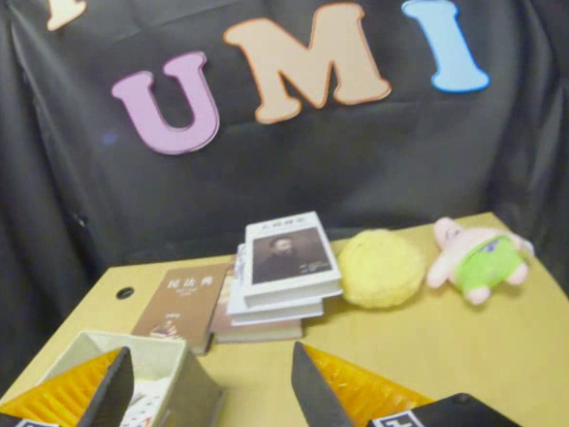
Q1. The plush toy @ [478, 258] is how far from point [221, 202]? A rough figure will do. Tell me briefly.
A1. Going straight from point [221, 202] to the plush toy @ [478, 258] covers 28 inches.

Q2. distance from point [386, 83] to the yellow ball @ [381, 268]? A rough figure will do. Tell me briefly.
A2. Going straight from point [386, 83] to the yellow ball @ [381, 268] covers 21 inches.

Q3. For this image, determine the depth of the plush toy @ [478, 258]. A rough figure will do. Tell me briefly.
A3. Measured from the camera, the plush toy @ [478, 258] is 19 inches away.

